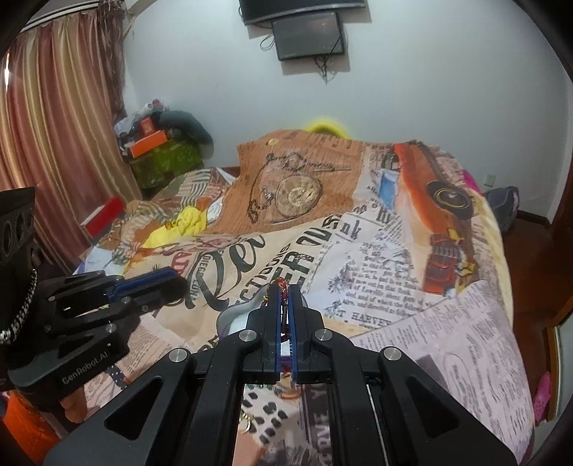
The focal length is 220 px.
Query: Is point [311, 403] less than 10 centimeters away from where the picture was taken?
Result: No.
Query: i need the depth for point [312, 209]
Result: Estimated at 52.5 centimeters.
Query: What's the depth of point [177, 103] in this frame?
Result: About 146.1 centimeters.
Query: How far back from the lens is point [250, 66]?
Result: Depth: 113.1 centimeters.
